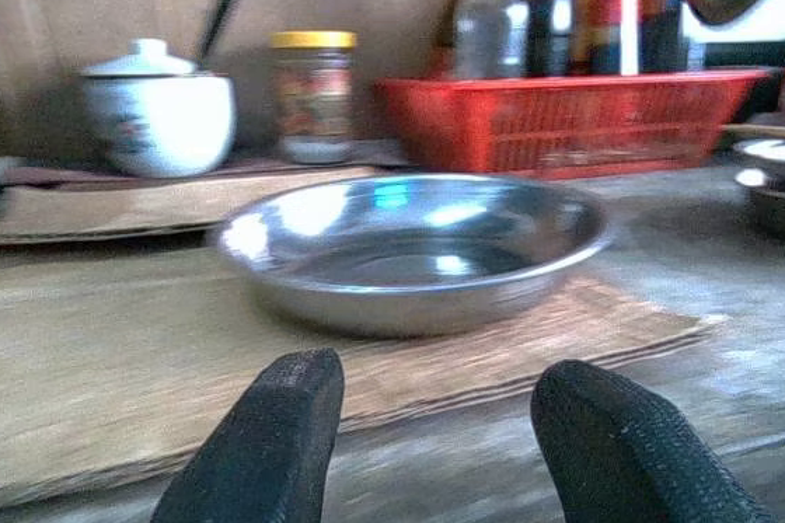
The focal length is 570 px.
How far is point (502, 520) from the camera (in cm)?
13.8
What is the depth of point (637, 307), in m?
0.214
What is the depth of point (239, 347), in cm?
19.8
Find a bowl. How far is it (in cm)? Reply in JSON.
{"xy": [417, 254], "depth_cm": 27.6}
